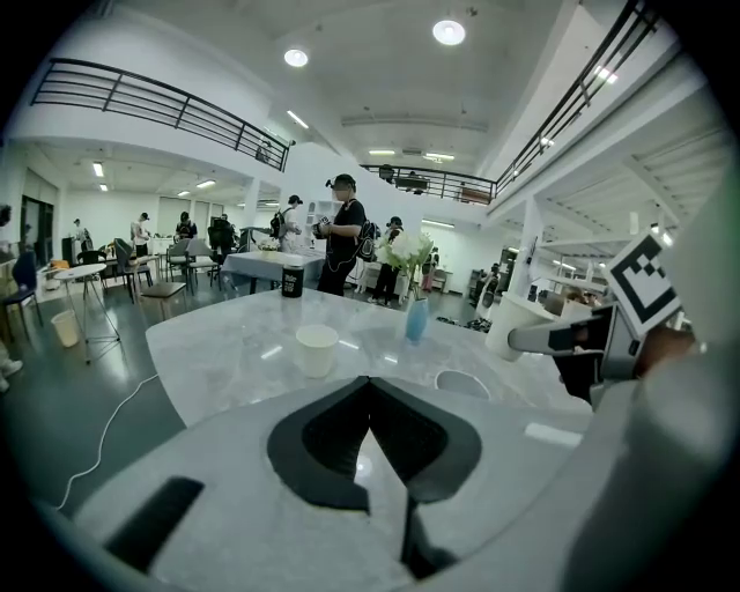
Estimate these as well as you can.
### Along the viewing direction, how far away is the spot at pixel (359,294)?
about 351.6 cm

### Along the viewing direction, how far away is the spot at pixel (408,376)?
about 32.8 cm

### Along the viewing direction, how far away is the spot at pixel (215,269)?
about 272.6 cm

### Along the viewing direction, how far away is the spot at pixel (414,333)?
about 48.4 cm

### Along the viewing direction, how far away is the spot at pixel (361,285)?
about 367.7 cm

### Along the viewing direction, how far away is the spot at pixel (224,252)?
about 274.8 cm

